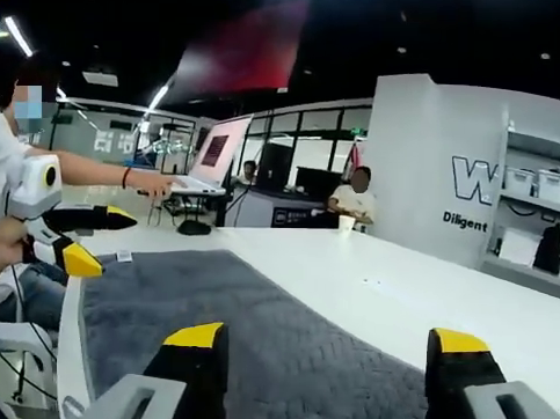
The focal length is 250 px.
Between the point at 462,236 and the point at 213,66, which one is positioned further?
the point at 462,236

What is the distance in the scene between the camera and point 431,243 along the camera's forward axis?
2.323 m

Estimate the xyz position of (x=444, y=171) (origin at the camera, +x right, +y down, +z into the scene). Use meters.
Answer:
(1.795, -0.443, 2.245)

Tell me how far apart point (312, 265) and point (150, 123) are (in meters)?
6.006

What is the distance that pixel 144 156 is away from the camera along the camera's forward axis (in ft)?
13.990

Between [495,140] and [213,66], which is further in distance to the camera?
[495,140]

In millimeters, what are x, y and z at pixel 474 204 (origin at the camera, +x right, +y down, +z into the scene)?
(2021, -78, 1978)

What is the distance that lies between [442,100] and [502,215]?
5.040 ft

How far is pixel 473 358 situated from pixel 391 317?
35.9cm

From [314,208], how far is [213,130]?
6.187 ft

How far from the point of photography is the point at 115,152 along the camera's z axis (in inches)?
171.79

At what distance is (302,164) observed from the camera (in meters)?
4.581

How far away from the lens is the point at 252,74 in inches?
25.39

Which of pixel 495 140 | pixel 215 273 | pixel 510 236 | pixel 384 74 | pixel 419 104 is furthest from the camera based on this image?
pixel 384 74

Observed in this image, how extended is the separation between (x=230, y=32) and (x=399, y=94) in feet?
8.400

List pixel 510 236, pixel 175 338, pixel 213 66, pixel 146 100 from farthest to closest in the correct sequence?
pixel 146 100
pixel 510 236
pixel 213 66
pixel 175 338

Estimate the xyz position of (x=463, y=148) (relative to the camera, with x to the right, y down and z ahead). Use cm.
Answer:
(197.6, -71.0, 208.5)

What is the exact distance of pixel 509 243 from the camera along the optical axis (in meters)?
1.374

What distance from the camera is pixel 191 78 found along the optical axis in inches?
31.88

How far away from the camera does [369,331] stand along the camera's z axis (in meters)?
0.316

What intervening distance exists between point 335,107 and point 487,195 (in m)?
2.985

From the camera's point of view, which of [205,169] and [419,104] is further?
[419,104]

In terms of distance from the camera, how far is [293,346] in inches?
10.16
